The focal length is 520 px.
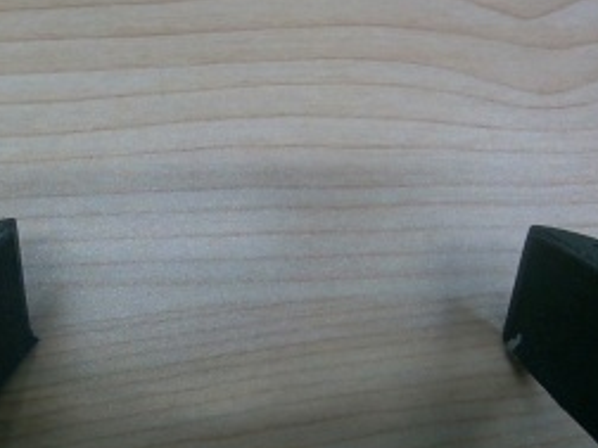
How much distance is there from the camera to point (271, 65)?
128 mm

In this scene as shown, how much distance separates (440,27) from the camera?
0.141 m

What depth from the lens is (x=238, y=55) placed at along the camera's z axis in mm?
128

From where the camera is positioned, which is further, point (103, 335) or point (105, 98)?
point (105, 98)

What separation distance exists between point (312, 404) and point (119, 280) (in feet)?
0.144

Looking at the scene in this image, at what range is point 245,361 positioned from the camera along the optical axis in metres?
0.097

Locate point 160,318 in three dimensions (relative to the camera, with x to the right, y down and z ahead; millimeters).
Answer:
(-27, 19, 98)

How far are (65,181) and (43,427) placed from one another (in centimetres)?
5.1

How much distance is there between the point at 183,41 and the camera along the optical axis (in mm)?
128

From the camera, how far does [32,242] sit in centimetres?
10.0

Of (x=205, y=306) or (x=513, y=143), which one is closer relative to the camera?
(x=205, y=306)

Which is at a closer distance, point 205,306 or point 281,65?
point 205,306

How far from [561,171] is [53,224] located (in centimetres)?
11.2

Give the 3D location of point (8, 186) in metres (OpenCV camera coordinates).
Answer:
(-0.064, -0.008, 0.105)

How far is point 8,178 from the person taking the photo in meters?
0.105

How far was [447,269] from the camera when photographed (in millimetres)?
111

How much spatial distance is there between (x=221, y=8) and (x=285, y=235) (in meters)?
0.067

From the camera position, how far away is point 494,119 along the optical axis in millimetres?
129

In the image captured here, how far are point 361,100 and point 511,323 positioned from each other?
0.193 ft

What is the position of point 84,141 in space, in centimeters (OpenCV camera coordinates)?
(-4.9, -1.9, 11.2)

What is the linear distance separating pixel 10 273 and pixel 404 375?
2.85 inches
